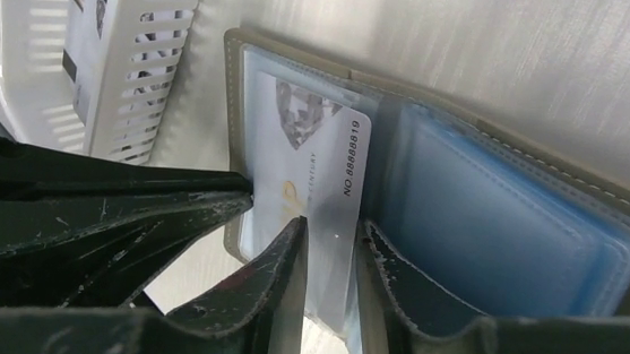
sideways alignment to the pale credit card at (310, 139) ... left by 0.3 in
